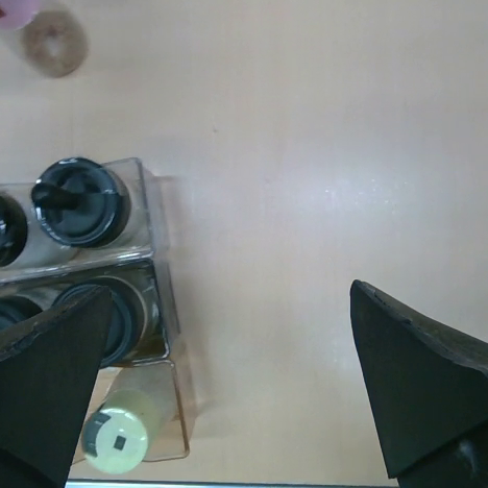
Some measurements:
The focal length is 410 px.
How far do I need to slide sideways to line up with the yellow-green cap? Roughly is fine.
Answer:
Probably 8 cm to the left.
